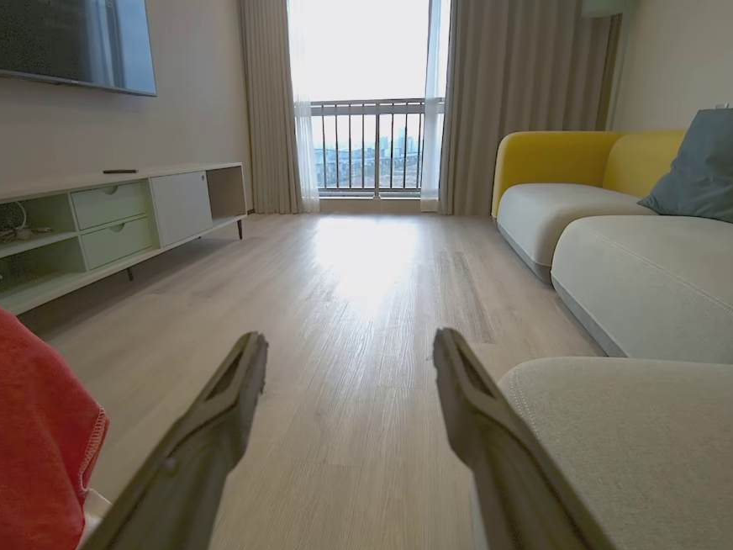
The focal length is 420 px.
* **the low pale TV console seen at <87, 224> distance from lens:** 1.45 meters
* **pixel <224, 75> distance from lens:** 3.19 meters
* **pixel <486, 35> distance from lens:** 3.31 meters
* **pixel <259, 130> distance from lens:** 3.64 meters
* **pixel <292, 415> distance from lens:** 1.00 meters
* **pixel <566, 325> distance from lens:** 1.47 meters
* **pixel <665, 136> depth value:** 1.98 meters
